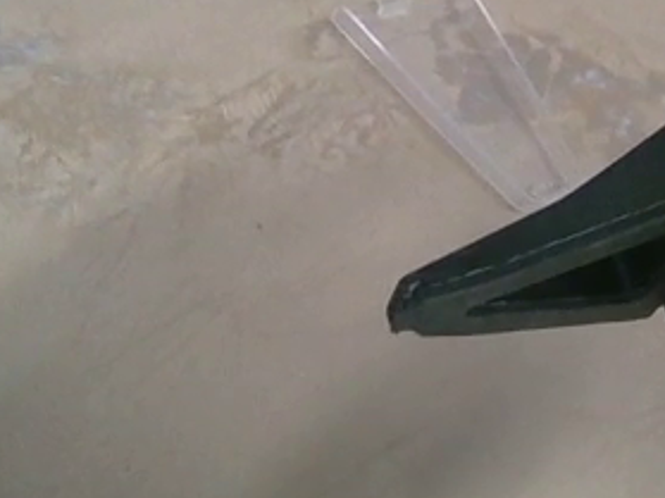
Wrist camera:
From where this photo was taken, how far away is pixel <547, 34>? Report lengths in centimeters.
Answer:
50.3
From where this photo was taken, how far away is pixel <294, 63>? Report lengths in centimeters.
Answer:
44.7
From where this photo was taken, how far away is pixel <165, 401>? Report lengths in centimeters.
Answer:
33.8
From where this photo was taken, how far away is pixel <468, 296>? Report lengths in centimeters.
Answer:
16.0
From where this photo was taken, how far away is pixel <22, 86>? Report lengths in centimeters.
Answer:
40.4
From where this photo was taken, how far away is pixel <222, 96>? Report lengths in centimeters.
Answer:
42.6
